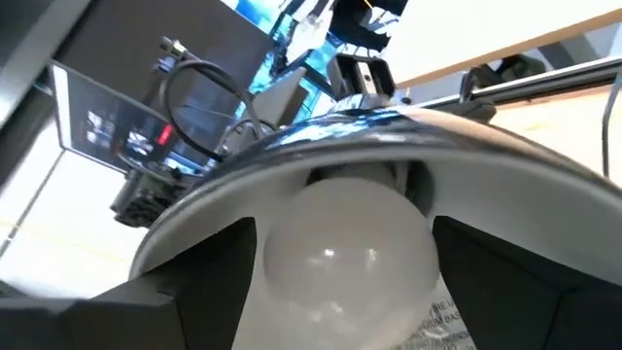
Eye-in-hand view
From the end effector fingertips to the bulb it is 2.7 cm.
